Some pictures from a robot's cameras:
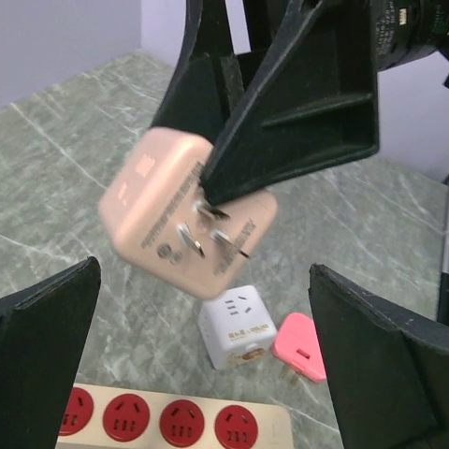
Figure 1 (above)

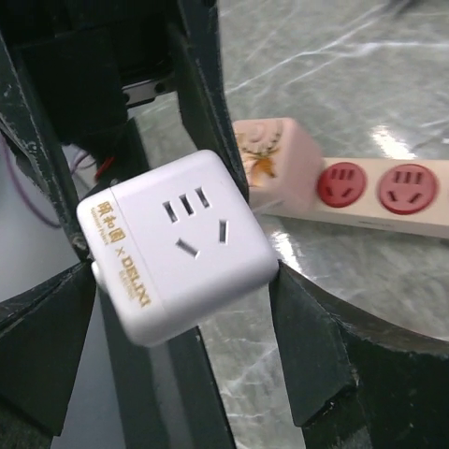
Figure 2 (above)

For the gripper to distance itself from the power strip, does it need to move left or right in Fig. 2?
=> left
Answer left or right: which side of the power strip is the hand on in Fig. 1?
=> right
